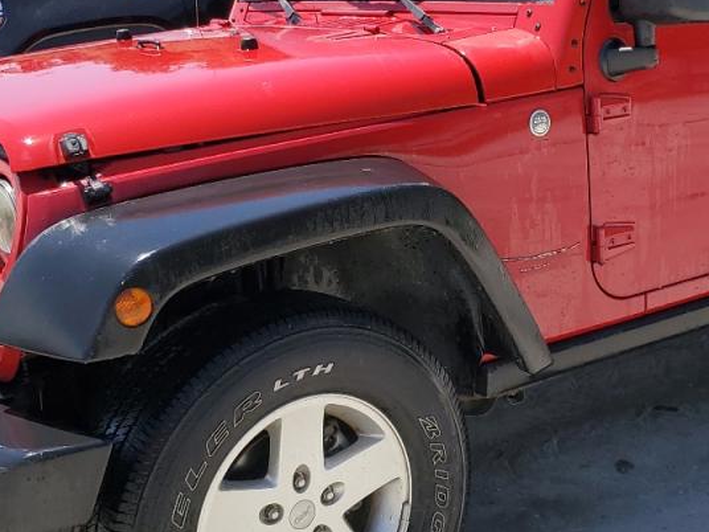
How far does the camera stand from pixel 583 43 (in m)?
3.30

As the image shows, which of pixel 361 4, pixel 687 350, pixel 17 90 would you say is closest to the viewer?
pixel 17 90

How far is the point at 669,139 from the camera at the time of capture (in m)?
3.50

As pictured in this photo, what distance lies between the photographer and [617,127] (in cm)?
339

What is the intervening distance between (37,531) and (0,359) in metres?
0.50

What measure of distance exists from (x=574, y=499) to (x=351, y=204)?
154 cm

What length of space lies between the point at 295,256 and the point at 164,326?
0.39 meters

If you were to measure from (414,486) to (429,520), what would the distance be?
0.10 metres

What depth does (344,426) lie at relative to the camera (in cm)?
299

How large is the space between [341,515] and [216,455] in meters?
0.38

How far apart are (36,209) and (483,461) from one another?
2.02m

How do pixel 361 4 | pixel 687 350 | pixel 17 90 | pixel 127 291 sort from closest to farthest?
pixel 127 291 → pixel 17 90 → pixel 361 4 → pixel 687 350

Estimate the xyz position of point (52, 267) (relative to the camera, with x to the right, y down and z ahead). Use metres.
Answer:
(-0.58, 0.00, 2.58)

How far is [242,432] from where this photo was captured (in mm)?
2723

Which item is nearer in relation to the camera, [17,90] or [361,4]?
[17,90]

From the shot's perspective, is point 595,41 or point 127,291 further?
point 595,41

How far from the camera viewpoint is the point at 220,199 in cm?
274

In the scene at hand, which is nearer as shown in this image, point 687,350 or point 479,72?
point 479,72

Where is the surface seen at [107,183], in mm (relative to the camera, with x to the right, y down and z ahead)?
(-502, -171, 2714)

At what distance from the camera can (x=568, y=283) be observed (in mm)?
3398

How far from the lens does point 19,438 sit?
101 inches

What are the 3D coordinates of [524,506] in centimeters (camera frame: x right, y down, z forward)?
(51, 71, 390)

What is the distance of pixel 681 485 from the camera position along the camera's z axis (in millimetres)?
3966
